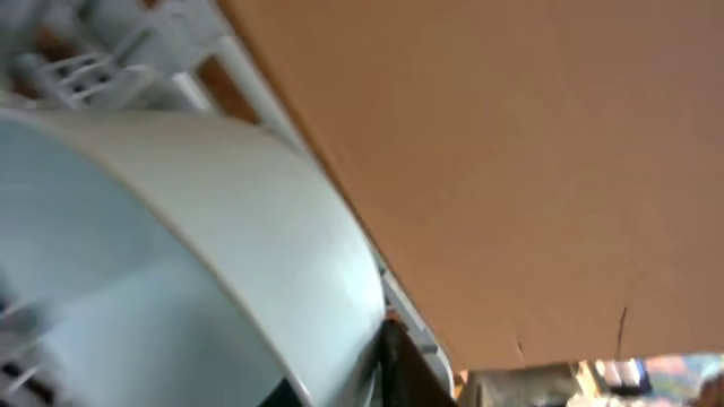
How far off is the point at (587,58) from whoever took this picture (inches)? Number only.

11.2

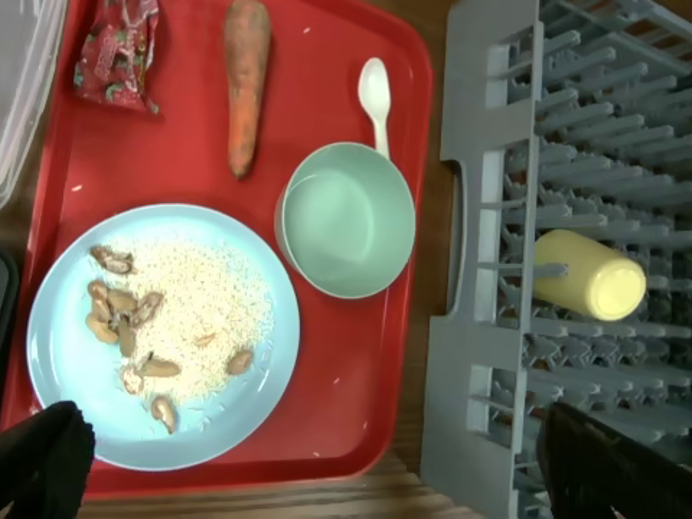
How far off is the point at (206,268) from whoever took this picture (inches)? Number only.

13.4

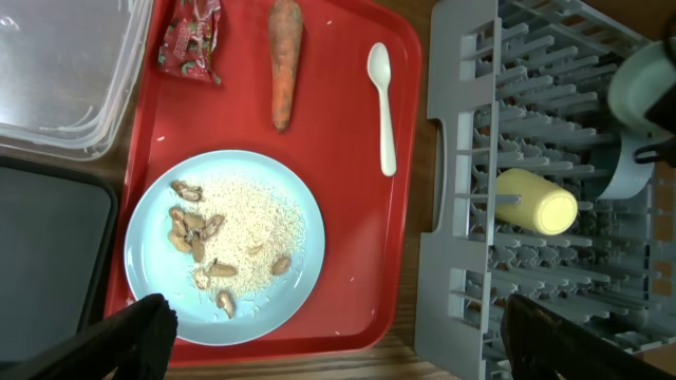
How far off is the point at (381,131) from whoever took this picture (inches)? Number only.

16.4

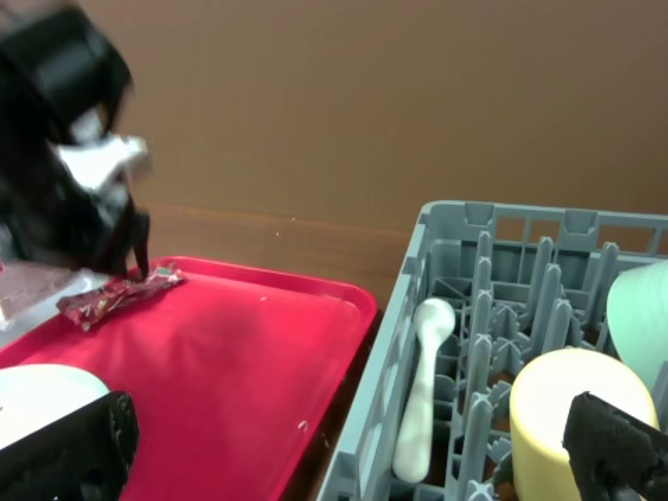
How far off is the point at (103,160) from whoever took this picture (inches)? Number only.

13.4

